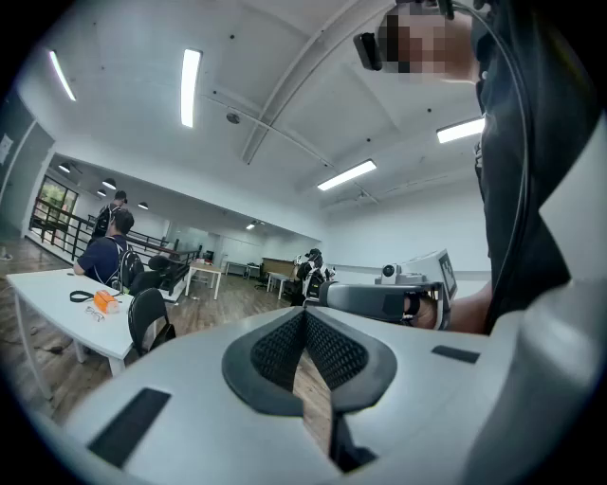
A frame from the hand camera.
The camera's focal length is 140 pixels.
| the surface at (357,229) camera distance | 3.56 m |
| the surface at (354,221) camera distance | 3.69 m |
| the surface at (284,213) camera distance | 3.68 m |
| the surface at (330,159) camera distance | 2.73 m |
| the surface at (357,169) camera distance | 2.02 m |
